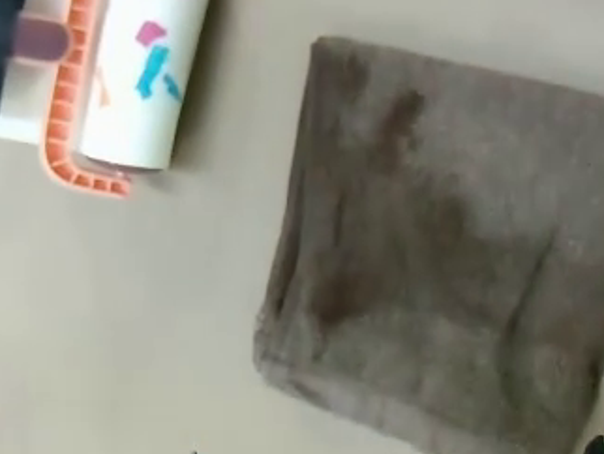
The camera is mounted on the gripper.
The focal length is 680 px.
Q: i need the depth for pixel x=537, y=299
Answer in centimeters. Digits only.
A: 25.0
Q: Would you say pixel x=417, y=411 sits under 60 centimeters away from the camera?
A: Yes
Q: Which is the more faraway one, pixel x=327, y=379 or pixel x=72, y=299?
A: pixel x=72, y=299
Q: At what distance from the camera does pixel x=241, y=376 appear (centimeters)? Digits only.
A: 33.6
